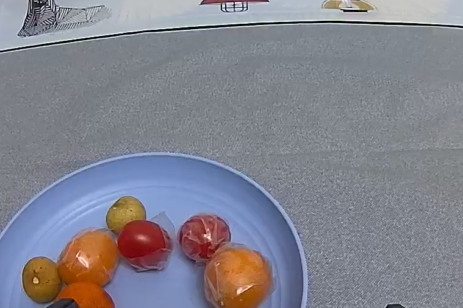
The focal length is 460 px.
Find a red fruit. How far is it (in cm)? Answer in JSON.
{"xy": [202, 234], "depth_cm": 27.6}
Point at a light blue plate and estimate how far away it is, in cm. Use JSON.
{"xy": [158, 305], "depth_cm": 27.3}
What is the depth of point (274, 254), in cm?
28.3
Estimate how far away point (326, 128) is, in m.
0.369
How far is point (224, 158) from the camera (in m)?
0.353
